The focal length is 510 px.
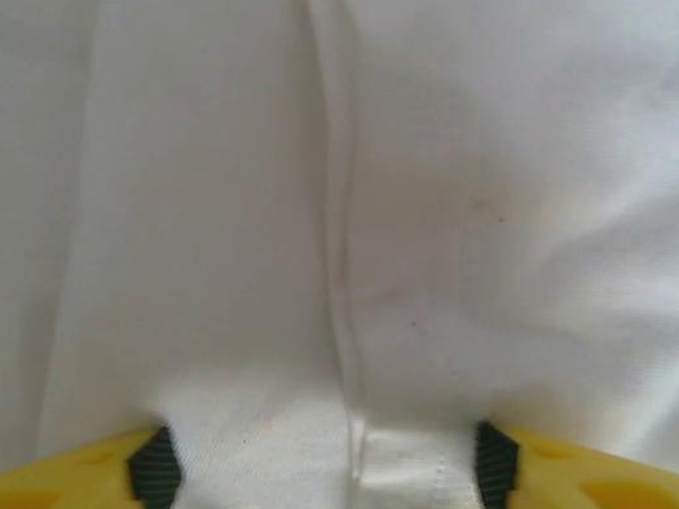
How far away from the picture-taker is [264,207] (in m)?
0.087

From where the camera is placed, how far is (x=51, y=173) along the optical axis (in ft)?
0.252

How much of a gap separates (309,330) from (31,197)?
0.051 m

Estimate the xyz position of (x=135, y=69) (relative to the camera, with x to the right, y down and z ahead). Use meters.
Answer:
(-0.032, -0.029, 0.078)

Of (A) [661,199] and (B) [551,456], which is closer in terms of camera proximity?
(B) [551,456]

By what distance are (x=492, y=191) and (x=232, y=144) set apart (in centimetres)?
4.9

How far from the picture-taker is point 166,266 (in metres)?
0.084

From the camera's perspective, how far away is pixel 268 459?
95 millimetres

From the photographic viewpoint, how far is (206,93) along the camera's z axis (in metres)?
0.082

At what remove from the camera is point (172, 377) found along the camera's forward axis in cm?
8.7

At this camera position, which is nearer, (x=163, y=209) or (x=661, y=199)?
(x=163, y=209)

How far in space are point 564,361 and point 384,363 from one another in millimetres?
40

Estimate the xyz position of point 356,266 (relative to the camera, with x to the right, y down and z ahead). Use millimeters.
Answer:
(3, 2, 94)

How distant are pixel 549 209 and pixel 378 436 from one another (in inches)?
2.20

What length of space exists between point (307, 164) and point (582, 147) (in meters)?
0.055

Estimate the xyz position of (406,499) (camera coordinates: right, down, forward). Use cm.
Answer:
(1.4, 5.0, 10.3)

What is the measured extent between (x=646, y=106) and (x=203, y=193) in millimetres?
87

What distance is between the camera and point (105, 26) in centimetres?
7.6

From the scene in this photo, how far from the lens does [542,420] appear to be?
0.110 m

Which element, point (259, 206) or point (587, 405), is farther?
point (587, 405)

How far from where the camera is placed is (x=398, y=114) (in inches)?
3.57
